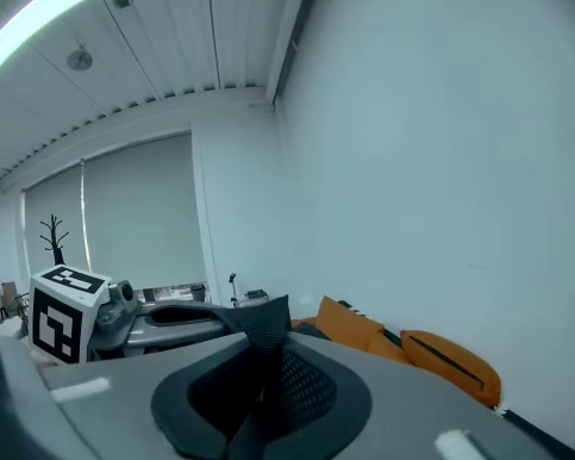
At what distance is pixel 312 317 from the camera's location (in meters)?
1.227

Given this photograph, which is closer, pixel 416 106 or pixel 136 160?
pixel 416 106

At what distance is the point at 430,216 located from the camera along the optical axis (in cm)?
56.0

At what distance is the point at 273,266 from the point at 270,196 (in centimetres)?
81.3

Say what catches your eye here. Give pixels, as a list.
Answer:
- white slatted ceiling (176, 44)
- blind-covered window (135, 222)
- strip light (51, 6)

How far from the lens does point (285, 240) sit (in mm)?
2077

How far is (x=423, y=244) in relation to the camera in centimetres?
59.8

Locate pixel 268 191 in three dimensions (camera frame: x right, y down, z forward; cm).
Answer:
(-21.6, -44.9, 206.1)

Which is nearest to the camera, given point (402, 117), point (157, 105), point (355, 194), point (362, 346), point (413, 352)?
point (413, 352)

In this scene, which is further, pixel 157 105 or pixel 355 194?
pixel 157 105

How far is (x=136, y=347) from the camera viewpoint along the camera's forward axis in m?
0.097

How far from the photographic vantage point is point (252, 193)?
2.026 metres

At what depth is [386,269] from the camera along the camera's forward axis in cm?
80.6

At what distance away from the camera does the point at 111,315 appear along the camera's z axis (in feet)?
0.347

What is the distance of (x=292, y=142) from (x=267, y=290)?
1.673 m

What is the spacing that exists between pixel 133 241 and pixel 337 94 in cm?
261.4

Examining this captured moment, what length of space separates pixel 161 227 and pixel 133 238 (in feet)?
1.433

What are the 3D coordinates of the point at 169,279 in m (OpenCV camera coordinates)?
(-1.489, 0.609, 1.944)
